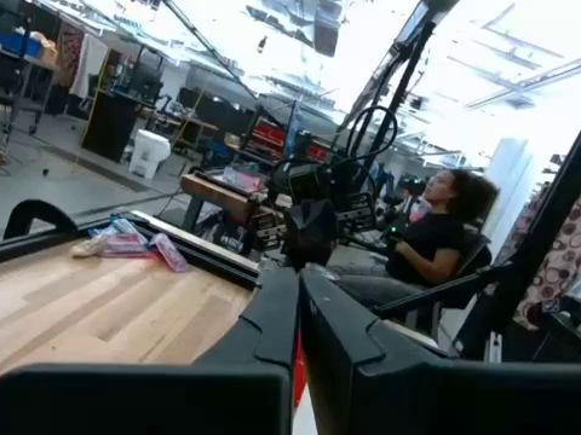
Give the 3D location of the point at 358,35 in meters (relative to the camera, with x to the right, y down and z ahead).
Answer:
(0.795, -2.139, 4.666)

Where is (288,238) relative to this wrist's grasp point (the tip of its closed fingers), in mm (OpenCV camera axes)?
(-7, 12, 482)

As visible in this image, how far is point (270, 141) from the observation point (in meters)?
3.394

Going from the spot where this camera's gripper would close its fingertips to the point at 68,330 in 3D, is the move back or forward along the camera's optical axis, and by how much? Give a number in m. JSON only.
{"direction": "forward", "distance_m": 0.299}

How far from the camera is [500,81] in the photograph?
14.564 feet

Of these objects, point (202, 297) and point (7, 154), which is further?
point (7, 154)

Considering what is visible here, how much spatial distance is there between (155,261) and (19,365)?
358 millimetres

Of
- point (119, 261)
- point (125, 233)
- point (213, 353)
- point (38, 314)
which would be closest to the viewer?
point (213, 353)

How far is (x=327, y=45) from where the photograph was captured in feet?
15.488

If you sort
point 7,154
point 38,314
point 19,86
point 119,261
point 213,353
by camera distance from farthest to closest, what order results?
point 19,86
point 7,154
point 119,261
point 38,314
point 213,353

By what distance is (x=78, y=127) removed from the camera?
18.484 ft

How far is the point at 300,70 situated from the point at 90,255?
15.648ft

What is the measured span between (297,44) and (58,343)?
504.1cm

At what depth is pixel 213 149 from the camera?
5.272 m

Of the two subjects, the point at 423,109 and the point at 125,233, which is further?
the point at 423,109

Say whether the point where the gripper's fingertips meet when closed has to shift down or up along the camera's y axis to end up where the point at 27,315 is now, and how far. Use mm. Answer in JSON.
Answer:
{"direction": "down", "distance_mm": 86}

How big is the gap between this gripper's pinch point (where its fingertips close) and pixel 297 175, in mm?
490

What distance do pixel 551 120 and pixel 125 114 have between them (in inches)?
202.01

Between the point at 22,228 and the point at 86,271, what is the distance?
15.2cm

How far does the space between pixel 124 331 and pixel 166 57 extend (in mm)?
5293

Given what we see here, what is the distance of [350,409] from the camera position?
6.5 centimetres

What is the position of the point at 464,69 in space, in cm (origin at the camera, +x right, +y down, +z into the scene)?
(196.5, -168.4, 457.8)

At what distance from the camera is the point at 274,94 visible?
511.6 centimetres

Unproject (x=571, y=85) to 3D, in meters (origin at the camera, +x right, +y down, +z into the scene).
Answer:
(2.770, -1.308, 4.033)

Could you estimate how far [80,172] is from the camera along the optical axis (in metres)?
4.484

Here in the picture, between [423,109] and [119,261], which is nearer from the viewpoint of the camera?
[119,261]

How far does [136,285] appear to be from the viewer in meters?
0.569
